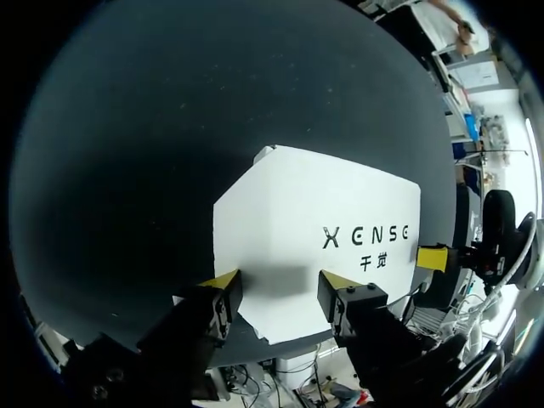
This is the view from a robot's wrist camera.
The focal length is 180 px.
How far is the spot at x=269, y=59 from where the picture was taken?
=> The estimated depth of the spot at x=269, y=59 from the camera is 0.141 m.
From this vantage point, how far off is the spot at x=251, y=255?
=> Along the camera's viewing axis, the spot at x=251, y=255 is 0.115 m out.
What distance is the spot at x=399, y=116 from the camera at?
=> The estimated depth of the spot at x=399, y=116 from the camera is 0.223 m.
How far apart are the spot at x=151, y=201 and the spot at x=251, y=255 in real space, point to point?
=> The distance from the spot at x=151, y=201 to the spot at x=251, y=255 is 0.090 m.
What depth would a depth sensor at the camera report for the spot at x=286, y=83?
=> The camera depth at the spot at x=286, y=83 is 0.149 m.
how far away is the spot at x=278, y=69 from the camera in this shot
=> The camera sees the spot at x=278, y=69 at a depth of 0.145 m.
